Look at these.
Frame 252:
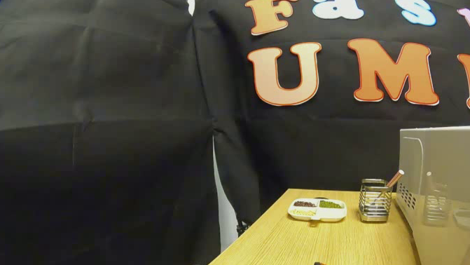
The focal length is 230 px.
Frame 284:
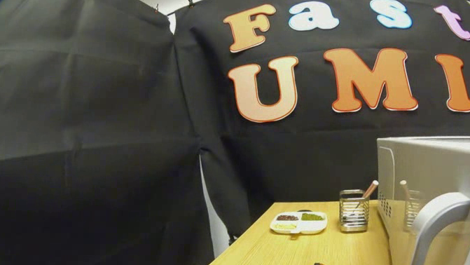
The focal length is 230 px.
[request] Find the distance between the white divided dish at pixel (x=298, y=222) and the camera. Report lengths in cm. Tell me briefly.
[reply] About 58.2 cm from the camera.
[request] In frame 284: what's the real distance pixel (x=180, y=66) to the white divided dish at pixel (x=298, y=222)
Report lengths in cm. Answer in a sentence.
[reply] It's about 103.0 cm.
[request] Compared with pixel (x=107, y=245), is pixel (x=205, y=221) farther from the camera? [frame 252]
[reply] Yes
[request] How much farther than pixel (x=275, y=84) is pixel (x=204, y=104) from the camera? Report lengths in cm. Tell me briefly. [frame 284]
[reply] About 16.0 cm further away.
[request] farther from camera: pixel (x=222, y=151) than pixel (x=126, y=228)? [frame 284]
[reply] Yes
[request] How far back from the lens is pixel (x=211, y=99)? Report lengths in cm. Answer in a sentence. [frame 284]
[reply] I'd say 112.1 cm.
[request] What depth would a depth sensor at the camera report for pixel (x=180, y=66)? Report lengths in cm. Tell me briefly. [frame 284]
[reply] Roughly 115.3 cm from the viewpoint.
